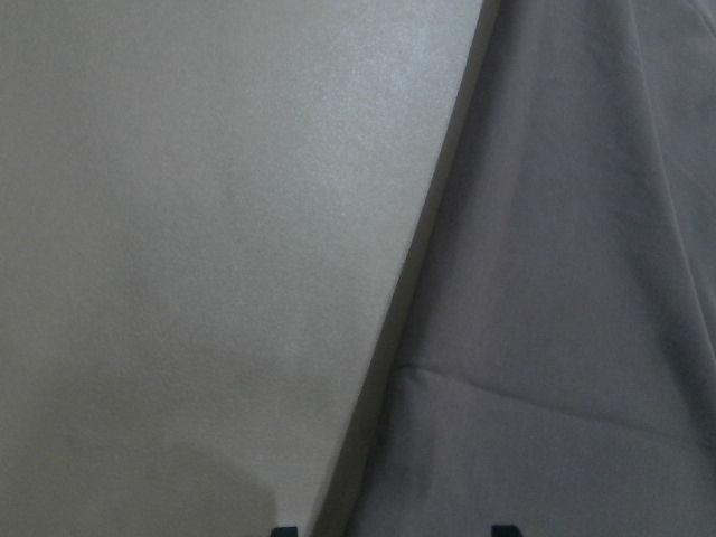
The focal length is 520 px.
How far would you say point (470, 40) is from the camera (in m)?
0.220

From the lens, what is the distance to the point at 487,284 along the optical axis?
0.667ft

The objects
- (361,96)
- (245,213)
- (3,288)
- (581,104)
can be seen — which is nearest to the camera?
(3,288)

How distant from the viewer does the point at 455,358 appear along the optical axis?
19.0 centimetres

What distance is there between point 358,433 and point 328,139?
99 mm

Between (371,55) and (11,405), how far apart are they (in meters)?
0.158

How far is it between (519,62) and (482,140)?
0.047 m

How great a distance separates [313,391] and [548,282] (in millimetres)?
118

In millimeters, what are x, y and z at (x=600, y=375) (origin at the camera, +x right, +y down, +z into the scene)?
(110, 47, 237)

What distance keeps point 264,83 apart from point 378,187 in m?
0.052

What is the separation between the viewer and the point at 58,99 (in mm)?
135

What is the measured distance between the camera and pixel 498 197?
0.211 m

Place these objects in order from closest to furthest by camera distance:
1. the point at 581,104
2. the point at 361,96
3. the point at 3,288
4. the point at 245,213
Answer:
the point at 3,288
the point at 245,213
the point at 361,96
the point at 581,104

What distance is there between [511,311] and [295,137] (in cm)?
10.9

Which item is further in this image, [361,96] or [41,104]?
[361,96]

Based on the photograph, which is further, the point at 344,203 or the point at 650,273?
the point at 650,273

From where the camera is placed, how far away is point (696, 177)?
0.309 metres

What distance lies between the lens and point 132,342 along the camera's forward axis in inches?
5.43

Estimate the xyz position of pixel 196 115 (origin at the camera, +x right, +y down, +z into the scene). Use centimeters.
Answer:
(-4.8, -4.6, 15.4)

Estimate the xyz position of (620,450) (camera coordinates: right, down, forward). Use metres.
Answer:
(0.120, 0.082, 0.239)

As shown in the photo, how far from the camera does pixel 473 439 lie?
0.192 m

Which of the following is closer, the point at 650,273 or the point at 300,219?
the point at 300,219

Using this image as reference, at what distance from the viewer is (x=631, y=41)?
0.866 ft
